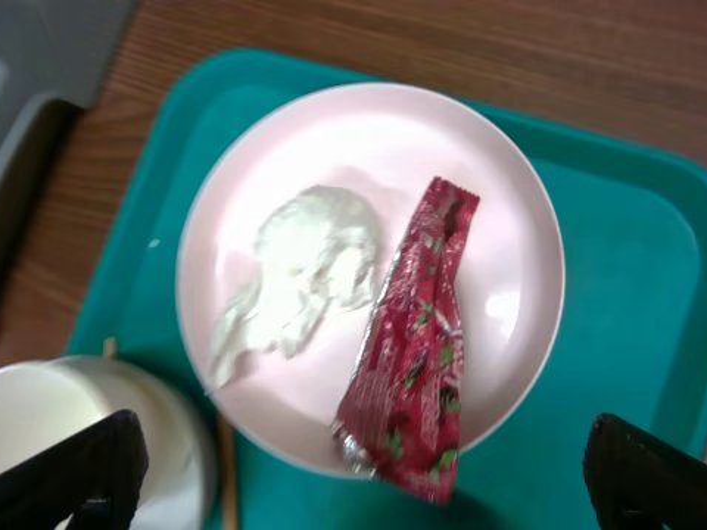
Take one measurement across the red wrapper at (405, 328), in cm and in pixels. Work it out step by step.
Real size ≈ 11.5 cm
Endpoints: (393, 483), (414, 213)
Size in the image = √((414 − 393)² + (483 − 213)²) = 271 px
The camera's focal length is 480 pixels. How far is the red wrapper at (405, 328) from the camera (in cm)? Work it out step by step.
Depth = focal length × real size ÷ size in the image = 480 × 11.5 ÷ 271 = 20.4 cm
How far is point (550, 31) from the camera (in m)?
0.244
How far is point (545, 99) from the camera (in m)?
0.240
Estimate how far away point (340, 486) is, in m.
0.235
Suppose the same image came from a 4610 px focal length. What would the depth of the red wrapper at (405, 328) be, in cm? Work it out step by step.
Depth = focal length × real size ÷ size in the image = 4610 × 11.5 ÷ 271 = 195.6 cm
